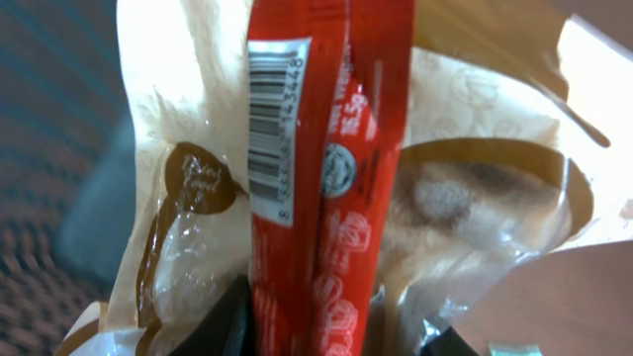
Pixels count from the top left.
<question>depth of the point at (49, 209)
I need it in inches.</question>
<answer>15.0 in</answer>
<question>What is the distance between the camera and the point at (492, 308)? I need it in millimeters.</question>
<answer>499 mm</answer>
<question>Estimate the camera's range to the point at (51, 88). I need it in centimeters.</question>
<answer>32.5 cm</answer>
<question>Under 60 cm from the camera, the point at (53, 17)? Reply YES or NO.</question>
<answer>YES</answer>
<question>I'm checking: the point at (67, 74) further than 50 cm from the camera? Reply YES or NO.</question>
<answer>NO</answer>
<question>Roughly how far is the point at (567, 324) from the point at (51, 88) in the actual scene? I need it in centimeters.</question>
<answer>77.0 cm</answer>
